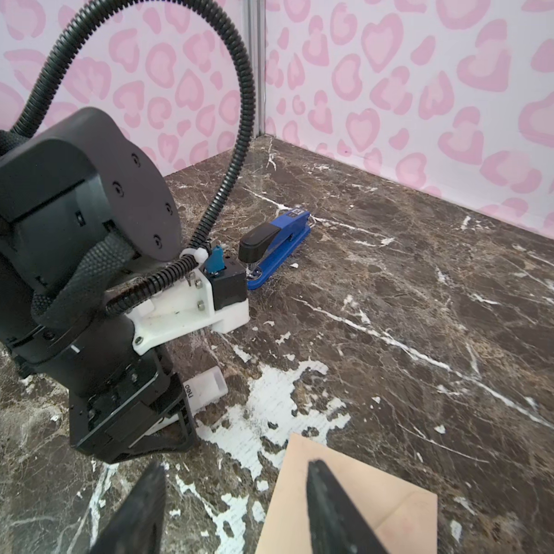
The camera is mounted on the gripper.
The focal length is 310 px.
Operator: the envelope at (398, 508) or the blue stapler at (271, 241) closer to fingers
Robot: The envelope.
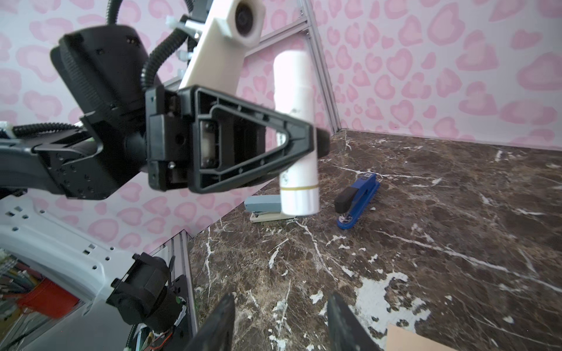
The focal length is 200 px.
Operator: the blue stapler at (356, 196) or the white glue stick at (293, 96) closer to fingers
Robot: The white glue stick.
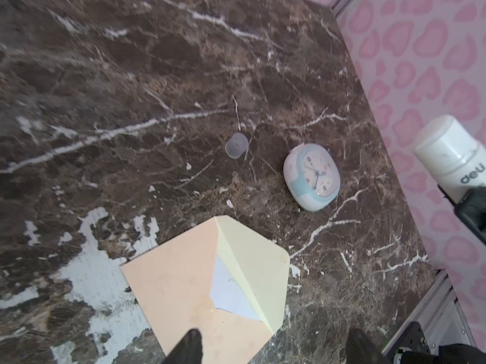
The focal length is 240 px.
Operator: the white glue stick at (460, 164) or the envelope at (208, 282) closer to fingers
Robot: The white glue stick.
